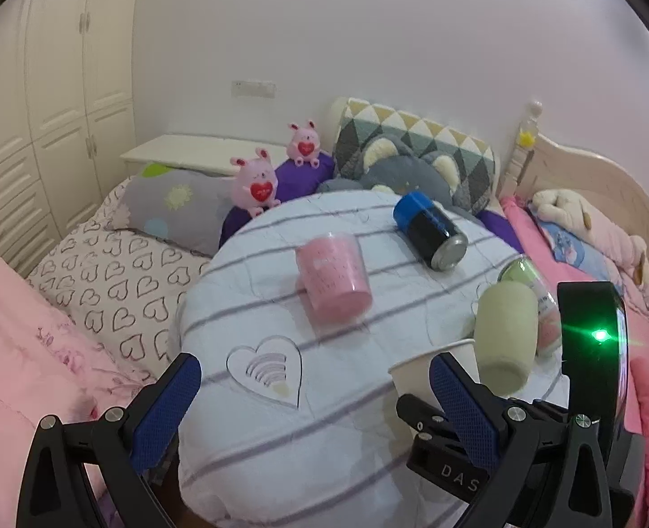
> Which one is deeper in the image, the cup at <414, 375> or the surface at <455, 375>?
the cup at <414, 375>
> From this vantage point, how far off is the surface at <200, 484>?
approximately 13.9 cm
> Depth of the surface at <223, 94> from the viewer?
approximately 118.3 cm
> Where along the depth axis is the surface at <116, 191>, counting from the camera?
approximately 105.2 cm
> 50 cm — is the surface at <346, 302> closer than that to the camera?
yep
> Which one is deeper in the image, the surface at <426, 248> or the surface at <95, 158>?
the surface at <95, 158>
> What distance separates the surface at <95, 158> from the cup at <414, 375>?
approximately 192.0 cm
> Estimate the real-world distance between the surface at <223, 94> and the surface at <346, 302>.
approximately 142.9 cm
